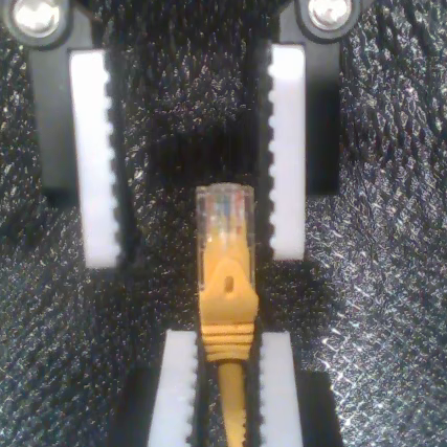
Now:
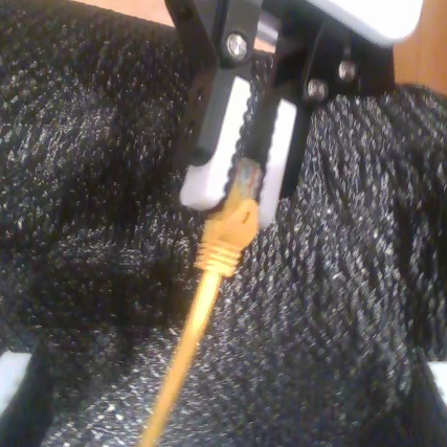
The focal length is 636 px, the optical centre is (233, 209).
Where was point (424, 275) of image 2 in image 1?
out of view
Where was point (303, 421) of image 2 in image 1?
out of view
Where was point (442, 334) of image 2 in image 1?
out of view
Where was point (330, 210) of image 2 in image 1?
out of view
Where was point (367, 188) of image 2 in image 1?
out of view
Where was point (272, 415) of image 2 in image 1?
out of view
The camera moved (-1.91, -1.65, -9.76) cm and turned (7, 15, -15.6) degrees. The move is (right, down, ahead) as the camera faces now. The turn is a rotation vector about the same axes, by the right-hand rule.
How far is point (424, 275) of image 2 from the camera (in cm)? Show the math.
Match in image 1: out of view, so can't triangulate
Depth by eye ~ 51.0 cm
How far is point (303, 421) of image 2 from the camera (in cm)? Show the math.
Match in image 1: out of view, so can't triangulate
Depth by eye ~ 46.5 cm
